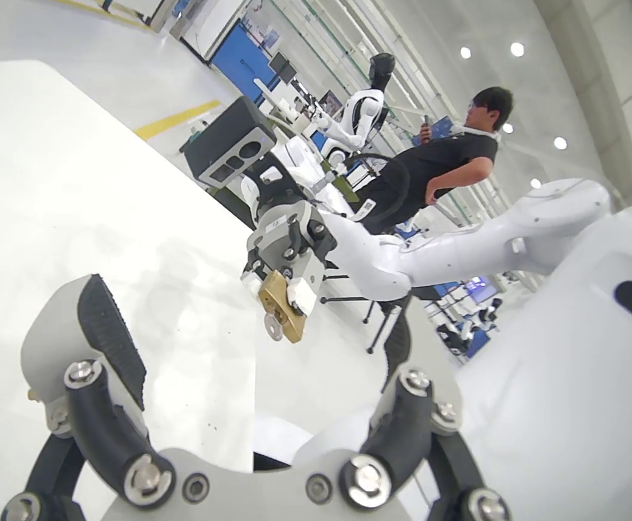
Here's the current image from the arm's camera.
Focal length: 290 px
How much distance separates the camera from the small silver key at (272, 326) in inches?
7.1 inches
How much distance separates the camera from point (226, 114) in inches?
8.3 inches
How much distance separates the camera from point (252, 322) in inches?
19.8 inches
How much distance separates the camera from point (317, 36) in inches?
205.9 inches
